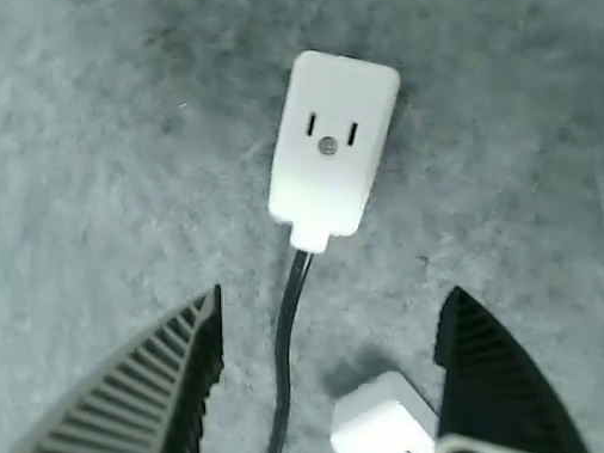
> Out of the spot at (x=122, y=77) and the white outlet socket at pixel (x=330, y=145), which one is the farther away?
The spot at (x=122, y=77).
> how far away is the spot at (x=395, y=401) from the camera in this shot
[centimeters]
Approximately 19.0 centimeters.
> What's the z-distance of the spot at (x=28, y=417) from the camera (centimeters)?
Approximately 25.5 centimeters.
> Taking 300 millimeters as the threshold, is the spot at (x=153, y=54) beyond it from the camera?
No.
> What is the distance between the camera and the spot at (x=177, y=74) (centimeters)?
Approximately 18.5 centimeters.
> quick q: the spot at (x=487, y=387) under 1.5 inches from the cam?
No.
